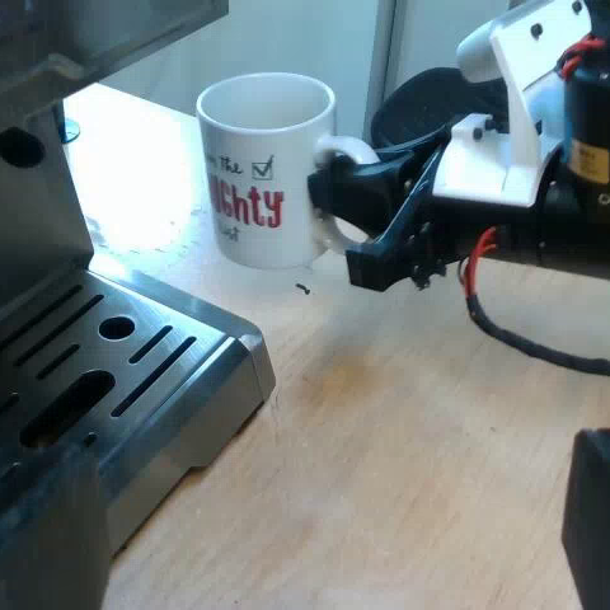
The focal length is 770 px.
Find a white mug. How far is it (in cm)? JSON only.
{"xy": [267, 197], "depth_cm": 43.8}
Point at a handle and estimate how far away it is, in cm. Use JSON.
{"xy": [355, 149], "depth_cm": 42.6}
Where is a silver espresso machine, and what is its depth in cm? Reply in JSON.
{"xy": [64, 388], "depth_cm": 38.4}
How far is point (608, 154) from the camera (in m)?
0.307
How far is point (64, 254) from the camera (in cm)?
44.6
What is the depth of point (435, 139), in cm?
39.2
